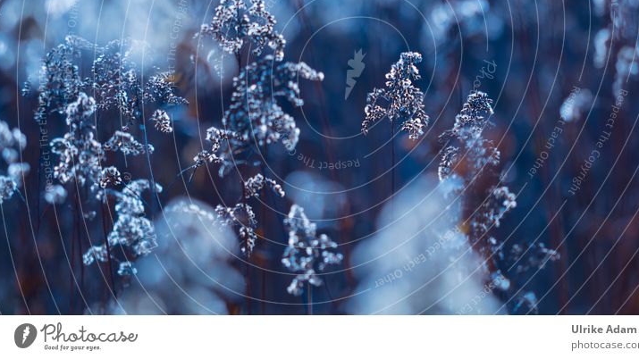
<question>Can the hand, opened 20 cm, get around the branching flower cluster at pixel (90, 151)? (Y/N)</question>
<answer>Y</answer>
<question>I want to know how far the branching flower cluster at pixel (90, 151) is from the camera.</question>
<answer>54.6 cm</answer>
